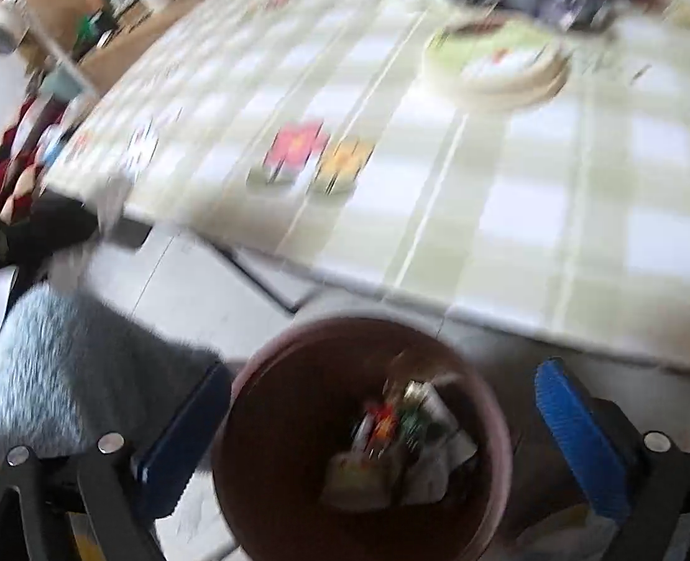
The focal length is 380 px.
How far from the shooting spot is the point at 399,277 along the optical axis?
0.159m

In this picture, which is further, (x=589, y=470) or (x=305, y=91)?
(x=305, y=91)

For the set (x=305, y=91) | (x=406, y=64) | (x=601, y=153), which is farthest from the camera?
(x=305, y=91)

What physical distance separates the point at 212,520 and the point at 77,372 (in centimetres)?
59.4

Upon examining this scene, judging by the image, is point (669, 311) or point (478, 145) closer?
point (669, 311)

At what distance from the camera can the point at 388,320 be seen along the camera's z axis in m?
0.330

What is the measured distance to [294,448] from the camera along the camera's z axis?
0.425 m

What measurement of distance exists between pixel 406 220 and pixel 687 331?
0.431 ft

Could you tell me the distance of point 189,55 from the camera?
0.401m

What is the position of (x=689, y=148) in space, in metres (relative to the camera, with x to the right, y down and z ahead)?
(0.172, -0.065, 0.126)

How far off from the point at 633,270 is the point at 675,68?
0.163 m

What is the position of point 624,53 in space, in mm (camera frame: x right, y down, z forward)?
(177, -145, 165)

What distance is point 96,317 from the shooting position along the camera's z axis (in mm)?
320

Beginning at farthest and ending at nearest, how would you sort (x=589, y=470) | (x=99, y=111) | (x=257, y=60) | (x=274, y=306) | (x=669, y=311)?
(x=274, y=306) > (x=99, y=111) > (x=257, y=60) > (x=669, y=311) > (x=589, y=470)

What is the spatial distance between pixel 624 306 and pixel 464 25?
0.192m

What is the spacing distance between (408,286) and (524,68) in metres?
0.132

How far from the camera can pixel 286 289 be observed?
80.8 cm

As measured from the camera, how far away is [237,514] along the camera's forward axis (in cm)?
29.3

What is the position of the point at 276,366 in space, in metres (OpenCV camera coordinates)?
(-0.065, 0.081, 0.354)

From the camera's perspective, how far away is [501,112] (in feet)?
0.581

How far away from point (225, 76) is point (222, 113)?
6.8 centimetres

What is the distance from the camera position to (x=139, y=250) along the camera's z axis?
109.3 cm

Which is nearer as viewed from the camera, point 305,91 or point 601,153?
point 601,153
